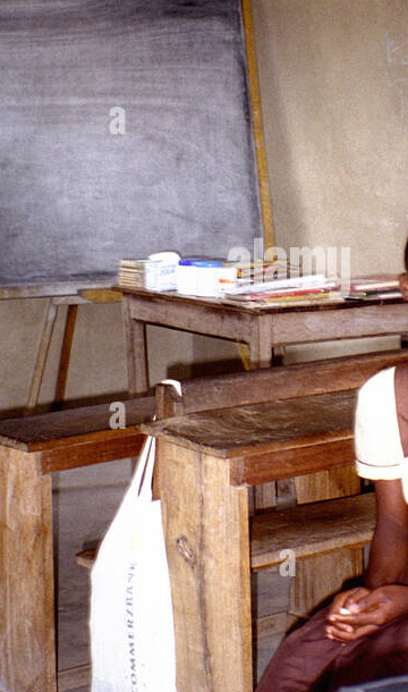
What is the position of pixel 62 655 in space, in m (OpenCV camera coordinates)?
(-0.39, 0.87, 3.78)

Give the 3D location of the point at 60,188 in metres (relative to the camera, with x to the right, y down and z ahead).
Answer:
(-0.62, -0.68, 5.81)

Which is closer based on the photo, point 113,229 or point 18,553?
point 18,553

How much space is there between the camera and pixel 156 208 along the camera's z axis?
19.3 ft

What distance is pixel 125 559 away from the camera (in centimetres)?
276

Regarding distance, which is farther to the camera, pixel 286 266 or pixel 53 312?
pixel 53 312

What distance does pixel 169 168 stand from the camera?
232 inches

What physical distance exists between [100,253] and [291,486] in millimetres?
1314

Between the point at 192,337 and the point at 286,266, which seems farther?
the point at 192,337

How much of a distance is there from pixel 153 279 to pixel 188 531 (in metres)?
2.19

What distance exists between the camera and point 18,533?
130 inches

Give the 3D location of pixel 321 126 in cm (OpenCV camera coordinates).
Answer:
(51, -96, 579)

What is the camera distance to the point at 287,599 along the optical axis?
415 cm

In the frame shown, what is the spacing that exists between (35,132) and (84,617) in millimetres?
2466

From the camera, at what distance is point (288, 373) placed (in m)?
2.95

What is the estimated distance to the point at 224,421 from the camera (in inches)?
106

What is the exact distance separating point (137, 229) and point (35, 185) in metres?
0.48

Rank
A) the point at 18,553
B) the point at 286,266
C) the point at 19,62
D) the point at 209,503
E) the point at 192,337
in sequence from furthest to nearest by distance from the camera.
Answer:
1. the point at 192,337
2. the point at 19,62
3. the point at 286,266
4. the point at 18,553
5. the point at 209,503

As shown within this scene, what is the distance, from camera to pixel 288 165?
6.09 meters

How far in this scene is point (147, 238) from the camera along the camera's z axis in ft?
19.2

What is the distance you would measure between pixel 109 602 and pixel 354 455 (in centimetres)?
60

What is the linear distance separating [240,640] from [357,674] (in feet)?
0.92

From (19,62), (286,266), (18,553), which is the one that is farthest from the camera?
(19,62)
